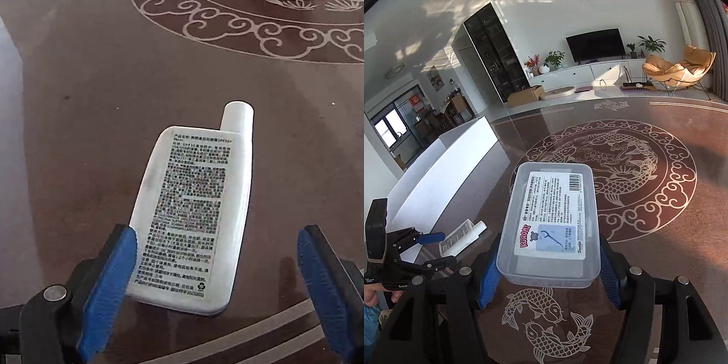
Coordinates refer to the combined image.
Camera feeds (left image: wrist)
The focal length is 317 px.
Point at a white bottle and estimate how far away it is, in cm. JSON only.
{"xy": [194, 209], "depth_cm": 13.3}
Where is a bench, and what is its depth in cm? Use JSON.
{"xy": [324, 122], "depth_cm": 17.8}
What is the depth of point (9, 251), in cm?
13.9
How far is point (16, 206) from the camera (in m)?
0.15
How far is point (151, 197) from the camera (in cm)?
13.8
